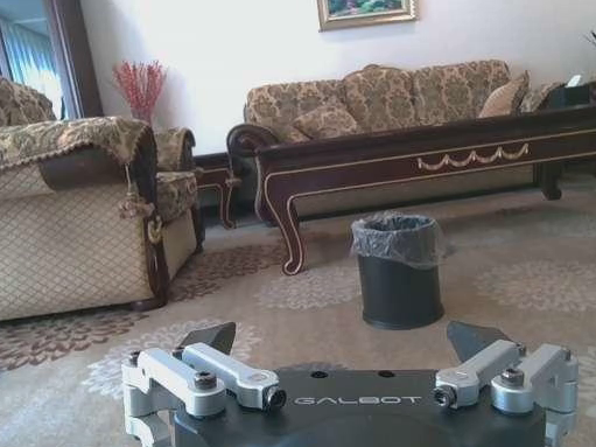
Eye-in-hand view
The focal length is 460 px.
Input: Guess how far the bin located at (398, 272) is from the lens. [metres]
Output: Approx. 1.17m.
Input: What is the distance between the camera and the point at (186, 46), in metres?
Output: Approx. 3.63m.
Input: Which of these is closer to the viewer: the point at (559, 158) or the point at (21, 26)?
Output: The point at (559, 158).
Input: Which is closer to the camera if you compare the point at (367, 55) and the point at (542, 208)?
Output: The point at (542, 208).
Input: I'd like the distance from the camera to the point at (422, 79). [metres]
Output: Approx. 3.46m.
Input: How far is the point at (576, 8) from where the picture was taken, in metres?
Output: Approx. 3.67m.
